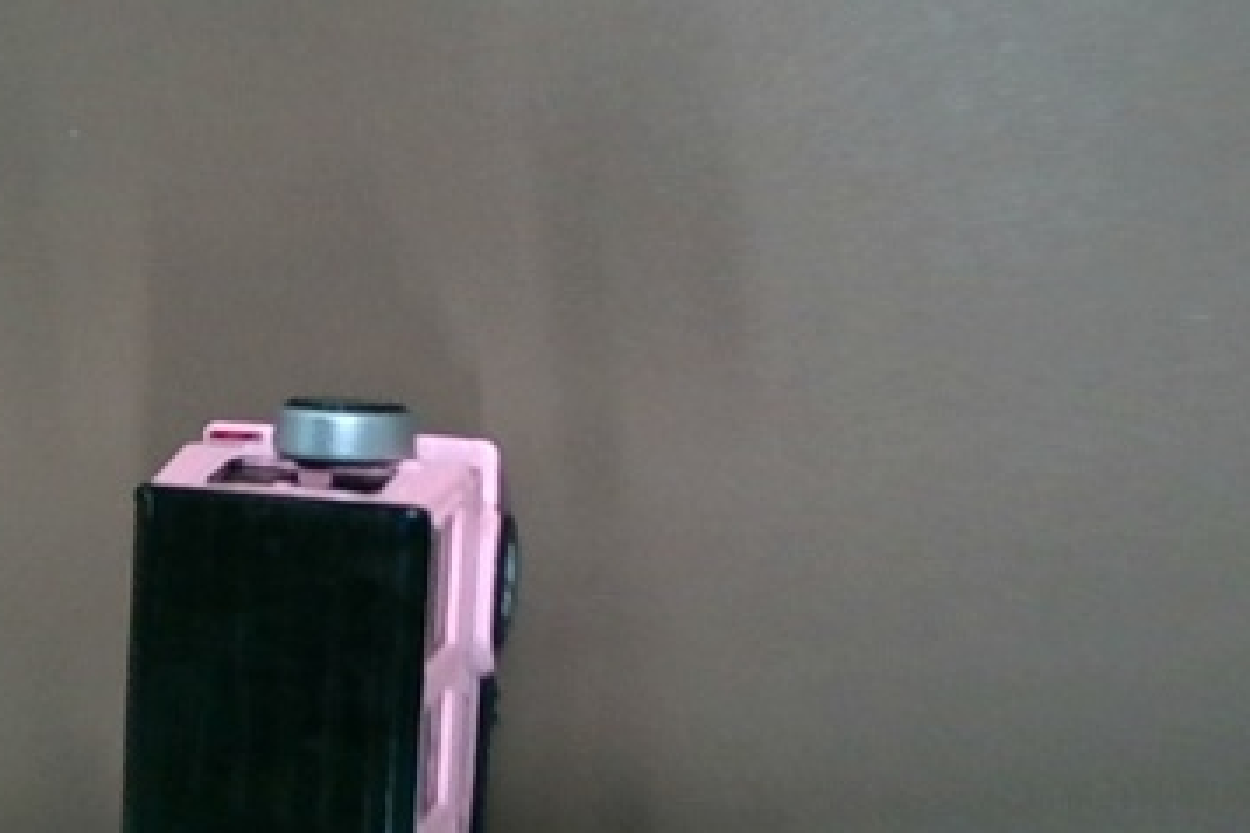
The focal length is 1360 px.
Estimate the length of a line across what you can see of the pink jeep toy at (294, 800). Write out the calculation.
True size ≈ 5.0 cm
Endpoints: (125, 789), (478, 812)
Size in the image = sqrt((478 - 125)^2 + (812 - 789)^2) = 354 px
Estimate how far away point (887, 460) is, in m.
0.22
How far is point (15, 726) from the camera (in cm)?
24.2
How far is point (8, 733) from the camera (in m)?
0.24
